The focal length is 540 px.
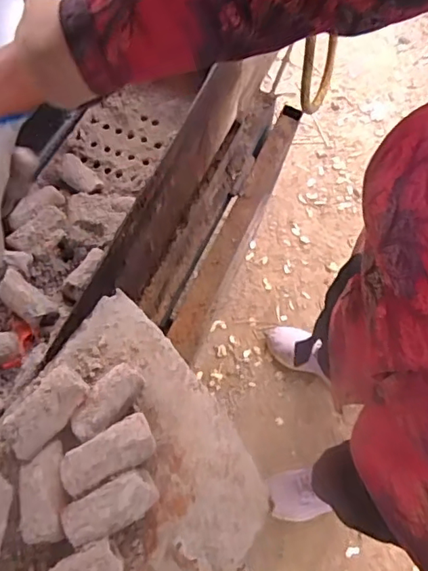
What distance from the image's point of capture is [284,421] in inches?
51.22

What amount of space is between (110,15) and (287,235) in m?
1.20

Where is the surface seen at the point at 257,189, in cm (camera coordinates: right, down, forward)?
(7.9, -17.8, 94.6)

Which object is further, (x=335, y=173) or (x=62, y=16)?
(x=335, y=173)

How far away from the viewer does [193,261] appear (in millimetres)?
885

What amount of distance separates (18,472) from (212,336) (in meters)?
0.89

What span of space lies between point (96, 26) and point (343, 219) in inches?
49.53

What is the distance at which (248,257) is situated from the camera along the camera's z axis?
4.764 feet

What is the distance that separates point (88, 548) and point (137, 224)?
1.081 ft

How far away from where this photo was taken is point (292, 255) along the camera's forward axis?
4.765ft

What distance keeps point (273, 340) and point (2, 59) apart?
1.10m

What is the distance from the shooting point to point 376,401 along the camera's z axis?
0.44 m

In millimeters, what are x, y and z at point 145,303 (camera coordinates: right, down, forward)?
(-103, 21, 829)

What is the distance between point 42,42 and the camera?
1.040 ft

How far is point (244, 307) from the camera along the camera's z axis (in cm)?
140.4

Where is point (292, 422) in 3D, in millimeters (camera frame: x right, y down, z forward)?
(183, 305, 1298)

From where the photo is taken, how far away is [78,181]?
70.6cm

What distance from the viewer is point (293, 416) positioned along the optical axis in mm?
1303

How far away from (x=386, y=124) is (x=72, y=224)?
1242mm
